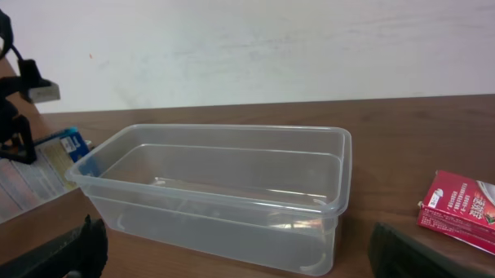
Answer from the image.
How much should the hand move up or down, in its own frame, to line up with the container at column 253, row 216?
The gripper should go 78 mm down.
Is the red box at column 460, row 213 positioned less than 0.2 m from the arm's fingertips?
No.
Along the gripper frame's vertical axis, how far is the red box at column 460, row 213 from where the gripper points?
It's 89 mm down.
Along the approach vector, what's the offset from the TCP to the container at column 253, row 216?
Estimated 109 mm.
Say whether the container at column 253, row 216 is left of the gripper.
No.
